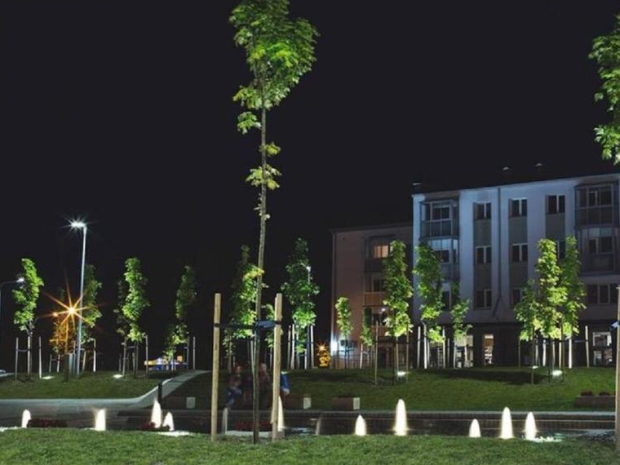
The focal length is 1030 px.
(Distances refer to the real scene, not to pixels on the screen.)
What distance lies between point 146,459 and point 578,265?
152 feet

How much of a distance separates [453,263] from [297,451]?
62654 millimetres

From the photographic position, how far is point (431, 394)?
1687 inches

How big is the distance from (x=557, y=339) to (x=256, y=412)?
31774mm

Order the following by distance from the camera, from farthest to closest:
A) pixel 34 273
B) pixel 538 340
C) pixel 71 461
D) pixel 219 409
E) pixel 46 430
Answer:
1. pixel 34 273
2. pixel 538 340
3. pixel 219 409
4. pixel 46 430
5. pixel 71 461

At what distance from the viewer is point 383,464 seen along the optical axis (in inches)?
608

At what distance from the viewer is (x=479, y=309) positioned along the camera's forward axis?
7700 cm

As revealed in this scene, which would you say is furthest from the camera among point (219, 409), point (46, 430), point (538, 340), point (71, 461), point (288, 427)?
point (538, 340)

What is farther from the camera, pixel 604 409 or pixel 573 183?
pixel 573 183

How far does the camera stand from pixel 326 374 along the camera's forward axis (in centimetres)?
5175

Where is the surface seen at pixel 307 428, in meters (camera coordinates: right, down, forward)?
(-0.08, 5.75, 30.18)

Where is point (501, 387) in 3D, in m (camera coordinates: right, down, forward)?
(8.11, 6.56, 43.41)

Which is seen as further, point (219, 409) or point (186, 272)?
point (186, 272)

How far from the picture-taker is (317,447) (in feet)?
55.7

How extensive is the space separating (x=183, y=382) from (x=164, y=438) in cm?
3374

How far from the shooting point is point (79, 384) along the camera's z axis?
54909 mm

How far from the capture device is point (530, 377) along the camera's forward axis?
152ft

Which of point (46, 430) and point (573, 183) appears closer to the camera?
point (46, 430)

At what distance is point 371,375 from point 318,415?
562 inches

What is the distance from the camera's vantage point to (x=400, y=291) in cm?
5671

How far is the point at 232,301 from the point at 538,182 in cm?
2382

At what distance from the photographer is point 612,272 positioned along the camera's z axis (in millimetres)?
70965

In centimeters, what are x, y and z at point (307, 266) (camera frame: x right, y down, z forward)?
(-20, 237, 7224)
